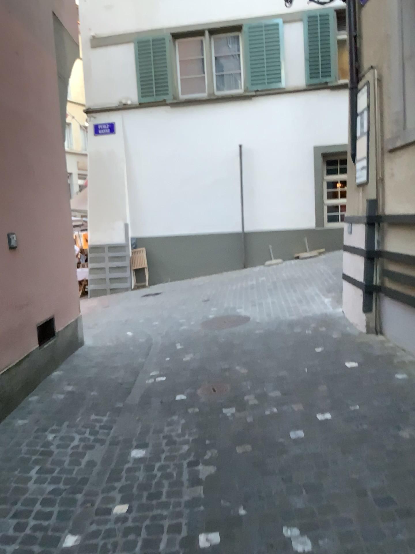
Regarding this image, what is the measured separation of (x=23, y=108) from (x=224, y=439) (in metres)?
3.25

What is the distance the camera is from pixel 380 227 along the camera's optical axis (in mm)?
4719

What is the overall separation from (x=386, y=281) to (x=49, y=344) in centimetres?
339

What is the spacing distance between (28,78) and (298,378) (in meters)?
3.67

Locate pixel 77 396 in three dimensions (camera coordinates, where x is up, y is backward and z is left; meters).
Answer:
(-1.07, -3.96, 1.10)

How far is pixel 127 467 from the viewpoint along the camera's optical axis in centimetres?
285

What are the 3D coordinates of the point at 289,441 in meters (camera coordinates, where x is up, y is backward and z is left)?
(-1.09, -2.98, -0.53)

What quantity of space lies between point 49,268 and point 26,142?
122 centimetres

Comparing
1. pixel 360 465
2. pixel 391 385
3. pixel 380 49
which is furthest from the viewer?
pixel 380 49

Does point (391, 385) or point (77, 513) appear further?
point (391, 385)

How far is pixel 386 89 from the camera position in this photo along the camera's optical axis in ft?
14.3

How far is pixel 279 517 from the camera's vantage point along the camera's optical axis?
7.41 ft

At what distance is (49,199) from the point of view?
15.8 ft

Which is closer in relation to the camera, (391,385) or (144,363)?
(391,385)

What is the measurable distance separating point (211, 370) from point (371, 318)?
1842mm

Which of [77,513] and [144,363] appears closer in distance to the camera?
[77,513]

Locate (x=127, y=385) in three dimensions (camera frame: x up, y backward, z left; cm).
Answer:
(-105, -425, 72)

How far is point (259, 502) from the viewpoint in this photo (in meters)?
2.39

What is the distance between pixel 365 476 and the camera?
8.28ft

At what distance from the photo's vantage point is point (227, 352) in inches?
194

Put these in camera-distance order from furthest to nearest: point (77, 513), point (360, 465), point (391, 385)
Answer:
1. point (391, 385)
2. point (360, 465)
3. point (77, 513)

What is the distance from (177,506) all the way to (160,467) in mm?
418

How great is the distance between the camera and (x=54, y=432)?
3295 millimetres
